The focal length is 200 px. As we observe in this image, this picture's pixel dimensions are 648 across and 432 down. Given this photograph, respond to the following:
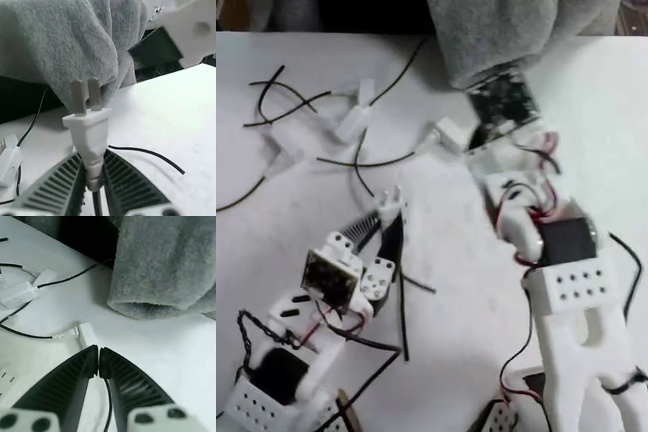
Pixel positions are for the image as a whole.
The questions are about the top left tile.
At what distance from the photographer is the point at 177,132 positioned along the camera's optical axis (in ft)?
1.123

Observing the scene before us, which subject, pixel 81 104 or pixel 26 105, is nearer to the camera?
pixel 81 104

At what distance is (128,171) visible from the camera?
10.0 cm

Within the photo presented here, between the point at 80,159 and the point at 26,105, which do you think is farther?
the point at 26,105

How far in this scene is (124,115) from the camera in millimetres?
379

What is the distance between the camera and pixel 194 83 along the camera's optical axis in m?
0.487

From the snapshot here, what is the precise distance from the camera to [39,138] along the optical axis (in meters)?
0.336

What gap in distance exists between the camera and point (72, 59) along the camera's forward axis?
0.348 meters

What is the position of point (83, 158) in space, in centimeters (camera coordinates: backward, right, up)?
(-11.1, -1.4, -2.8)

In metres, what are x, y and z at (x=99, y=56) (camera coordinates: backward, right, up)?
(-0.356, -0.015, 0.090)

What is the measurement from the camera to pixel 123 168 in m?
0.103

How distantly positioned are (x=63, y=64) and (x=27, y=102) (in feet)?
0.472

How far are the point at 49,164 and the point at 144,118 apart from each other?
0.594ft

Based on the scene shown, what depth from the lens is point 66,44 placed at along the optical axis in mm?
335

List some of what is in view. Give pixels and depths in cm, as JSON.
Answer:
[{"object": "white two-prong plug", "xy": [89, 130], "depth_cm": 10.6}]

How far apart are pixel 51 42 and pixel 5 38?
78 mm

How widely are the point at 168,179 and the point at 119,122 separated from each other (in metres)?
0.131

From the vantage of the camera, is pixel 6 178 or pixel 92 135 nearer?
pixel 92 135
